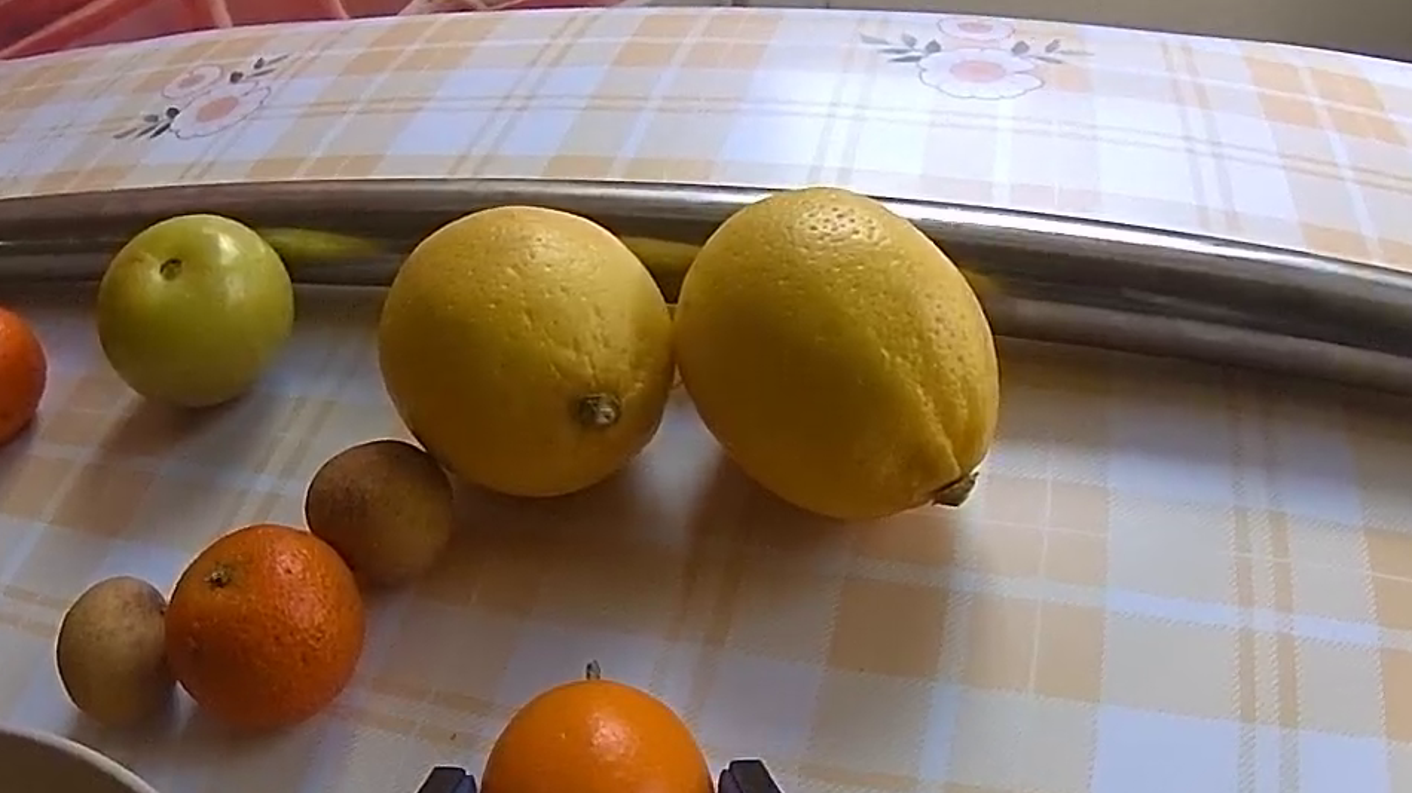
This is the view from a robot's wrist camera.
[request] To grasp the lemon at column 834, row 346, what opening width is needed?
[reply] Approximately 55 mm
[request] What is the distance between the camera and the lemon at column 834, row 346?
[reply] Approximately 177 mm
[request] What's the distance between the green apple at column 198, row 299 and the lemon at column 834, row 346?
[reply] Approximately 145 mm
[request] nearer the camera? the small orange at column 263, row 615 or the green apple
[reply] The small orange
